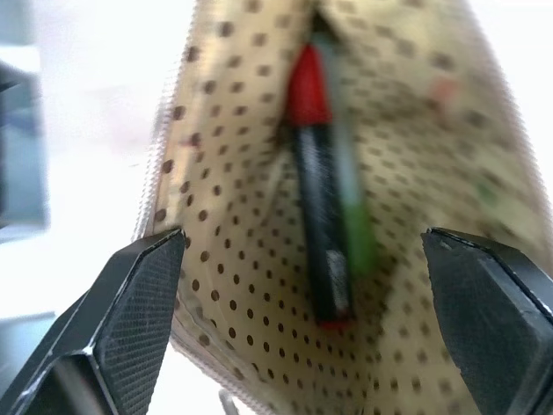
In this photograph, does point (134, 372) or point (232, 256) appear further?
point (232, 256)

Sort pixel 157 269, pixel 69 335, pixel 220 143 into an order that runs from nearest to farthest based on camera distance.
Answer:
pixel 69 335
pixel 157 269
pixel 220 143

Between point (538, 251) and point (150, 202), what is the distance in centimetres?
10.2

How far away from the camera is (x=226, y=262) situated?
131 mm

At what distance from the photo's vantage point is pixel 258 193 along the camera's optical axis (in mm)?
160

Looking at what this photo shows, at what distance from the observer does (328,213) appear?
166 mm

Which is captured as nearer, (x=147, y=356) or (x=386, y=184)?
(x=147, y=356)

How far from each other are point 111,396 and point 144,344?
0.039 feet

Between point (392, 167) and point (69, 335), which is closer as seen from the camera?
point (69, 335)

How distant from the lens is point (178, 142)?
97mm

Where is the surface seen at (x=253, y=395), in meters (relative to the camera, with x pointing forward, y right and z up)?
(0.112, -0.007, -0.061)

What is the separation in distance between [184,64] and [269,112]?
0.192ft

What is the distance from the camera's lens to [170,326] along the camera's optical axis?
0.096 m

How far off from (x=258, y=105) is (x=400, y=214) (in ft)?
0.279

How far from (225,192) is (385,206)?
0.083 meters

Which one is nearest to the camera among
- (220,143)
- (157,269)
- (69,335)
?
(69,335)

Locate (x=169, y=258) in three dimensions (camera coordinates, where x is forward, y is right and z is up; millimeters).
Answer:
(87, -27, -13)

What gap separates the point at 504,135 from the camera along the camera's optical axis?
8.1cm

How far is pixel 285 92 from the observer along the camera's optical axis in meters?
0.150

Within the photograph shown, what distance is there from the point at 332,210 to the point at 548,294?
0.108 m

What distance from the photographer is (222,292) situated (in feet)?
0.405

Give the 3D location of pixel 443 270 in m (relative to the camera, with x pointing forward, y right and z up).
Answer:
(0.089, 0.043, -0.016)

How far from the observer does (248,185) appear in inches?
6.00
